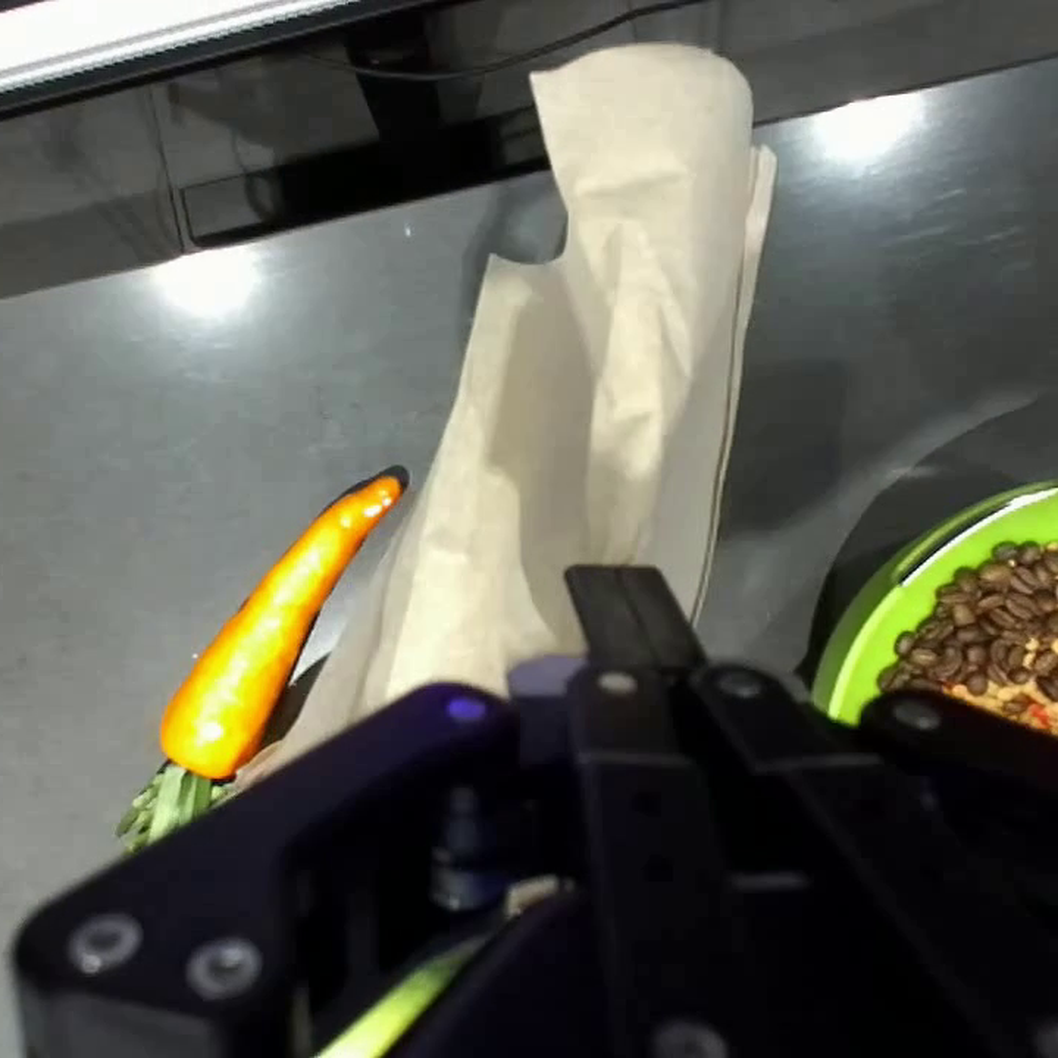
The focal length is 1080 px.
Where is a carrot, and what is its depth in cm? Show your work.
Location: (221, 707)
Endpoints: (188, 769), (347, 490)
Apparent span = sqrt((347 - 188)**2 + (769 - 490)**2) = 321 px
Real span ~ 12.4 cm
Distance from the camera = focal length * real span / apparent span = 1080 * 12.4 / 321 = 41.7 cm
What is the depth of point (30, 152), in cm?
135.7
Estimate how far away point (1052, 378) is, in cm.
41.1
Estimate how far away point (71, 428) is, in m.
0.455
